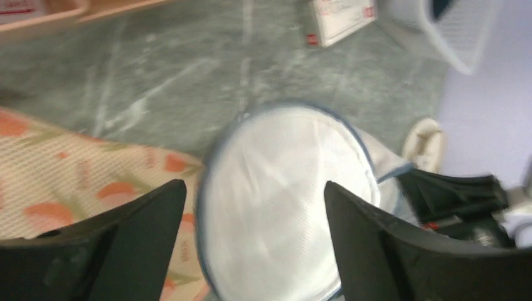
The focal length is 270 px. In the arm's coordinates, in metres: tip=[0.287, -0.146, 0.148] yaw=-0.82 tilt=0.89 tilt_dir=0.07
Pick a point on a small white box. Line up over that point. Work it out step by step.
Small white box: pixel (337, 17)
Where the gripper would land: (167, 140)
Gap right in the image ≈ 0.198 m
Gap up in the image ≈ 0.133 m
Image right, in the arm's axes = (cos(yaw), sin(yaw)) = (cos(-0.82), sin(-0.82)) = (0.682, -0.731)
Image up, in the arm's axes = (-sin(yaw), cos(yaw)) = (0.731, 0.682)
Move = gap right × image right + gap up × image up = 0.198 × (0.682, -0.731) + 0.133 × (0.731, 0.682) = (0.232, -0.054) m
New position = tip + move = (0.287, -0.146) + (0.232, -0.054) = (0.519, -0.200) m
Distance to move = √(0.232² + (-0.054)²) = 0.238 m
Already lined up (within 0.02 m)? 0.238 ≥ 0.02, so no
